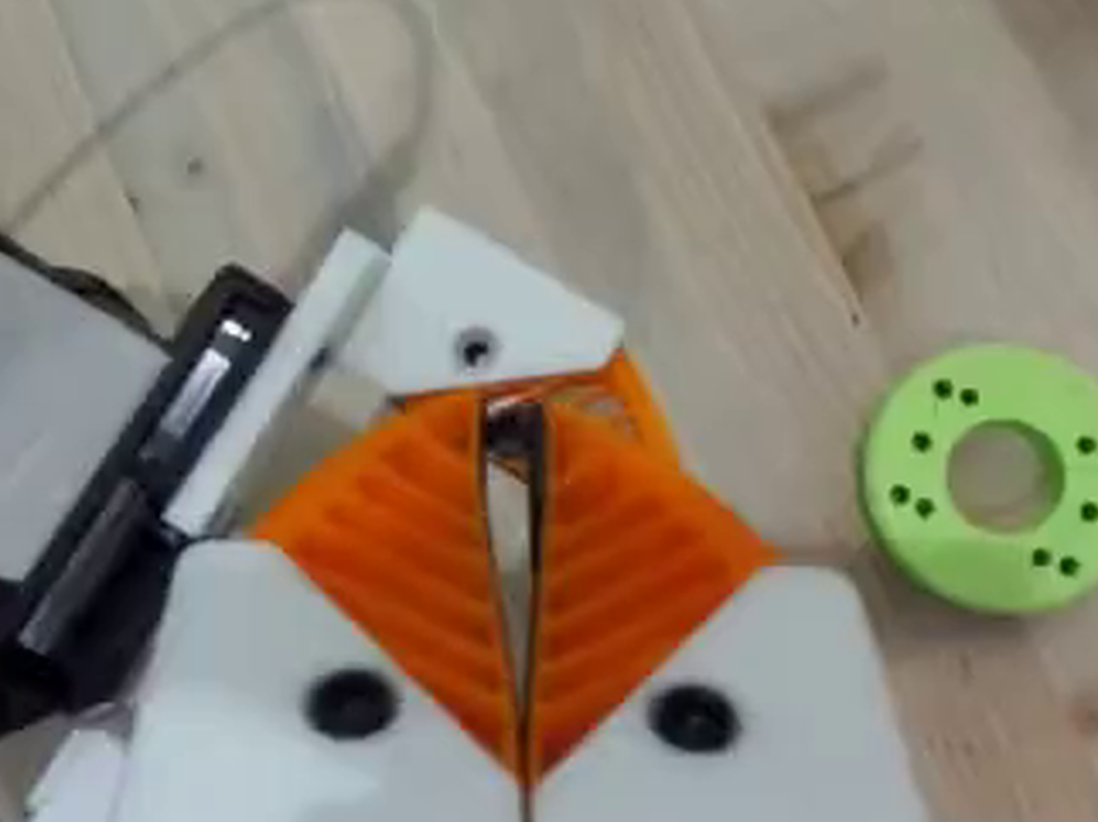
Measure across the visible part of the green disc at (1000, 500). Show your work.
Physical span: about 8.8 cm
Edge pixels: (1000, 346), (1000, 612)
Apparent span = 612 - 346 = 266 px
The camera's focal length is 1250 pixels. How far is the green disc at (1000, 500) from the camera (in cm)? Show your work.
Depth = focal length * physical span / apparent span = 1250 * 8.8 / 266 = 41.4 cm
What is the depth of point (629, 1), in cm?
46.2
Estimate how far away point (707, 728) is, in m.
0.132
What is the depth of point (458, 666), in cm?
14.0
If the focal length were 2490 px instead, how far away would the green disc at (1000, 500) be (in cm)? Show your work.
Depth = focal length * physical span / apparent span = 2490 * 8.8 / 266 = 82.4 cm
